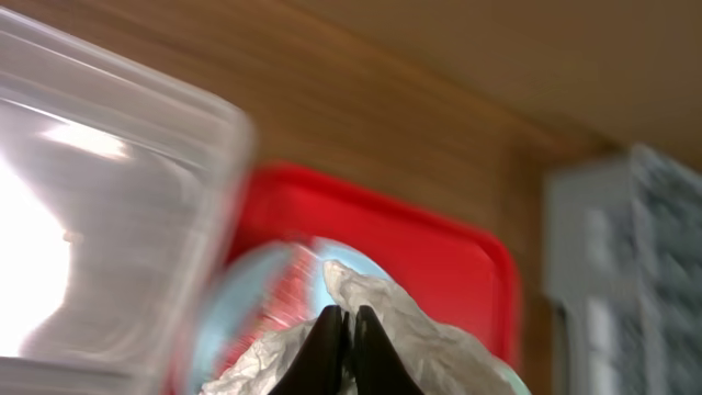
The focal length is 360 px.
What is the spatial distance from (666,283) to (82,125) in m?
0.56

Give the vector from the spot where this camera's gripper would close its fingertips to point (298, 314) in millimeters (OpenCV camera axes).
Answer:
(-40, 55, 178)

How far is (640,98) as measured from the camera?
0.40 metres

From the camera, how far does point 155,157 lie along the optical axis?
279 mm

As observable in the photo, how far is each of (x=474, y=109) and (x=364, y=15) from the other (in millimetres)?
173

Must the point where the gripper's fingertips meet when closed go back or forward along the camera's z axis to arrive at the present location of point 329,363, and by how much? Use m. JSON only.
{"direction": "back", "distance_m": 0.031}

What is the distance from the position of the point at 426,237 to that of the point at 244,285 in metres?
0.18

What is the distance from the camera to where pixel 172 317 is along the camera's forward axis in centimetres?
25.0

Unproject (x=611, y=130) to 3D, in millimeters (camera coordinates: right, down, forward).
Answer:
(337, -89, 456)

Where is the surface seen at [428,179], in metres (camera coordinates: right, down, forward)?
(0.082, -0.021, 0.383)

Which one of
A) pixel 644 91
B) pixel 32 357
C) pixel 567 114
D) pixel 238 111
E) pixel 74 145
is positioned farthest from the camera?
pixel 567 114

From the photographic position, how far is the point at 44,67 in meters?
0.26

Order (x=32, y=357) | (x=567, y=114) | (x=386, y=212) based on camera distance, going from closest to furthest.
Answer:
(x=32, y=357), (x=386, y=212), (x=567, y=114)

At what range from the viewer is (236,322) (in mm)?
270

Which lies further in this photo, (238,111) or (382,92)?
(382,92)

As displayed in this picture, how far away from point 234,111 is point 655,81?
1.410ft

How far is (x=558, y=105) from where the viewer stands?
0.43m

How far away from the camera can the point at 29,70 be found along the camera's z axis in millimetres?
256

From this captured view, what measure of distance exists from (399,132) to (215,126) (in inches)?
7.31

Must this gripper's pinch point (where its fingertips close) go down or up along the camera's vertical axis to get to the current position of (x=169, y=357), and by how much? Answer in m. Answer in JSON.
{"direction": "down", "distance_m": 0.077}

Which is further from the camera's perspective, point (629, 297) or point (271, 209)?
point (629, 297)

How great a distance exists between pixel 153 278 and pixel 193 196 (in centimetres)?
6.7

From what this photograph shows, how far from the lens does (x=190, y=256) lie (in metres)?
0.27

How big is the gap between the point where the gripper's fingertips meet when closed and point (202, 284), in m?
0.20

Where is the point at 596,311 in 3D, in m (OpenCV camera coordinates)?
(0.244, 0.112, 0.352)

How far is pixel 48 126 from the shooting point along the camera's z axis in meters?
0.26

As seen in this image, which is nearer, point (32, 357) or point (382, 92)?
point (32, 357)
